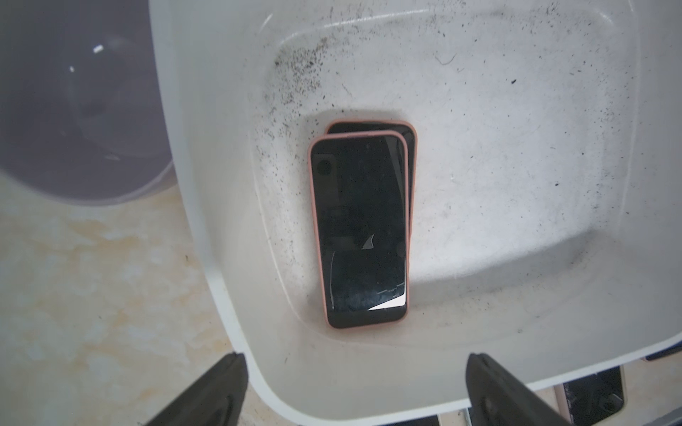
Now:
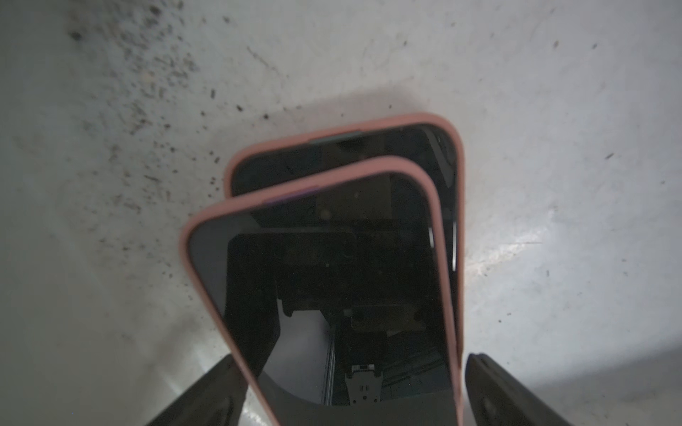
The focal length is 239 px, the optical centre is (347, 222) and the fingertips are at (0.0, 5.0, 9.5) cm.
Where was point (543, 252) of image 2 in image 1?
[448, 196]
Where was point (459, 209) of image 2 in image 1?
[414, 166]
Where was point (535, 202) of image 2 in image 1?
[444, 171]
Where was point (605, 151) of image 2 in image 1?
[470, 154]
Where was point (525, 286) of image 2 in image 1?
[440, 213]
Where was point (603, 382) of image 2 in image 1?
[477, 278]
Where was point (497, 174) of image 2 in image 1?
[429, 155]
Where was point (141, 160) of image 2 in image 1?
[283, 116]
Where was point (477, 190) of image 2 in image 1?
[421, 161]
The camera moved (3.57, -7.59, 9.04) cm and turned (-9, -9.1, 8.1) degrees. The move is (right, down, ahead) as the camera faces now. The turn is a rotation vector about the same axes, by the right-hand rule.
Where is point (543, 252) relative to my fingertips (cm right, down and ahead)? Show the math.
Match in image 1: (448, 196)
Lens distortion: small
Without the rotation = (448, 196) rotated by (9, 9.1, -8.1) degrees = (493, 134)
Disparity in y = 134 - 252 = -118 px
Pixels from centre = 134 - 222 = -88 px
Depth = (focal length * move down - pixels from centre * move ahead) / disparity = (239 * (-7.59) - (-88) * 9.04) / (-118) = (-1814.01 - (-795.52)) / (-118) = -1018.49 / (-118) = 8.6 cm
Right of the camera = (x - centre x) * depth / focal length = (543 - 347) * 8.6 / 239 = 7.1 cm
Down from the camera = (y - centre y) * depth / focal length = (252 - 222) * 8.6 / 239 = 1.1 cm
Offset = (right, down, depth) - fingertips = (7.1, 1.1, 8.6) - (0.0, 5.0, 9.5) = (7.1, -3.9, -0.9) cm
Between the fingers? no
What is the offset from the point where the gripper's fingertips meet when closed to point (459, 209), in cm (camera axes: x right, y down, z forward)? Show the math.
Match in image 1: (414, 166)
Lens distortion: small
Without the rotation = (414, 166) rotated by (9, 9.1, -8.1) degrees = (450, 107)
Disparity in y = 107 - 209 = -102 px
Pixels from centre = 107 - 222 = -115 px
Depth = (focal length * move down - pixels from centre * move ahead) / disparity = (239 * (-7.59) - (-115) * 9.04) / (-102) = (-1814.01 - (-1039.6)) / (-102) = -774.41 / (-102) = 7.6 cm
Right of the camera = (x - centre x) * depth / focal length = (459 - 347) * 7.6 / 239 = 3.6 cm
Down from the camera = (y - centre y) * depth / focal length = (209 - 222) * 7.6 / 239 = -0.4 cm
Offset = (right, down, depth) - fingertips = (3.6, -0.4, 7.6) - (0.0, 5.0, 9.5) = (3.6, -5.4, -1.9) cm
Between the fingers? no
